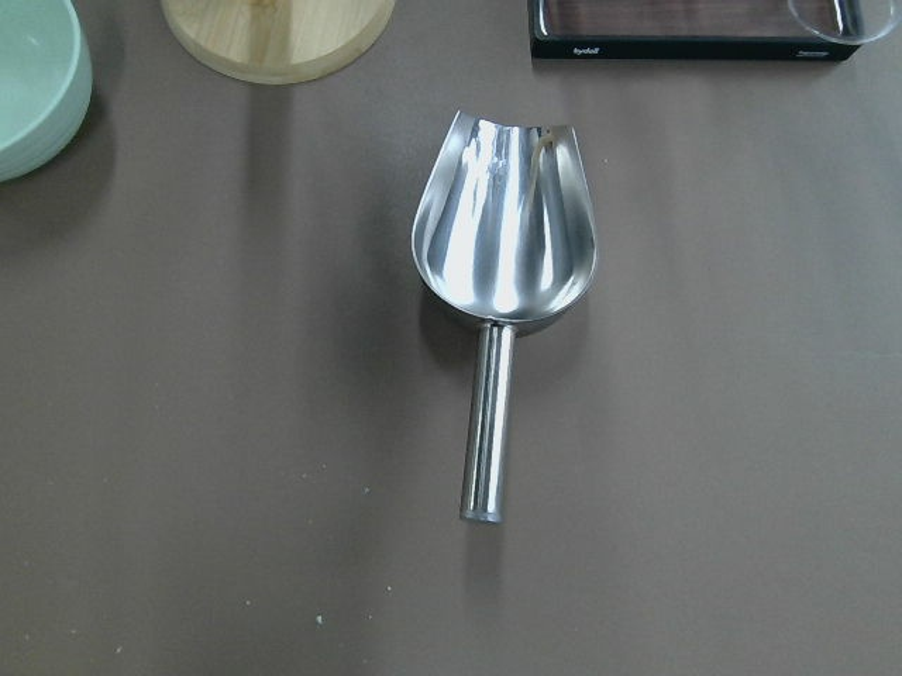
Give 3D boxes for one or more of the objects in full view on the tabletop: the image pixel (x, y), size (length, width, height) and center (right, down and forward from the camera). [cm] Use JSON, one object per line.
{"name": "metal scoop", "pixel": [503, 228], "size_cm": [21.9, 9.0, 5.4], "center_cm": [2.4, -2.0, 33.7]}

